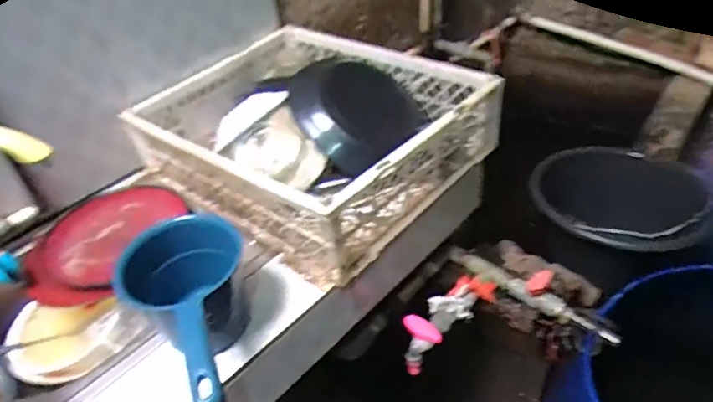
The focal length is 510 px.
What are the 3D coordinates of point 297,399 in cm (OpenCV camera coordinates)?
(-15.7, 52.8, 134.7)

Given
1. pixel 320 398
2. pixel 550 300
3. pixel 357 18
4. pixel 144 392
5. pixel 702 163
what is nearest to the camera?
pixel 144 392

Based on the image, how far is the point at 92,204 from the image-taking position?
2.858 ft

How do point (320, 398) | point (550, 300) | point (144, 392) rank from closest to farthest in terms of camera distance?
point (144, 392) < point (550, 300) < point (320, 398)

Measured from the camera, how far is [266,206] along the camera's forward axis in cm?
75.4

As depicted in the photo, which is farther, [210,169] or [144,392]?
[210,169]

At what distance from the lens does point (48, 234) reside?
0.827 m

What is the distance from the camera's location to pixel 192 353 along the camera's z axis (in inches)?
18.12

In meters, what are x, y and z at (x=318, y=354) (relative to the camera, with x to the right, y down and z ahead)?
(-0.053, 0.214, 0.705)

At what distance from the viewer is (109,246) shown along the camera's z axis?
2.719ft

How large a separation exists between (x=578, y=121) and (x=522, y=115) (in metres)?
0.204

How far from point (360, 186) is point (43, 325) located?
53.7 cm

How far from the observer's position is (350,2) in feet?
3.901

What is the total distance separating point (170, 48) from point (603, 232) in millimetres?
827

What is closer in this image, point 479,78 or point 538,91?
point 479,78

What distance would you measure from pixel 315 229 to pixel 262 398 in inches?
8.81

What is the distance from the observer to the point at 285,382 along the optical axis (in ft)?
2.192

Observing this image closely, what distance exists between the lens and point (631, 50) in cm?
171.2

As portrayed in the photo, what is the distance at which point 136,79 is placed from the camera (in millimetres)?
891

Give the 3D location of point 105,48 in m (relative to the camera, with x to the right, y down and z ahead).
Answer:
(-0.387, -0.235, 0.780)

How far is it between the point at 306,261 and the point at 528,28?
4.851 ft

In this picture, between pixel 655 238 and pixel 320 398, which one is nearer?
pixel 655 238

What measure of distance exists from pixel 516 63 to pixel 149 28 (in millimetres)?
1397
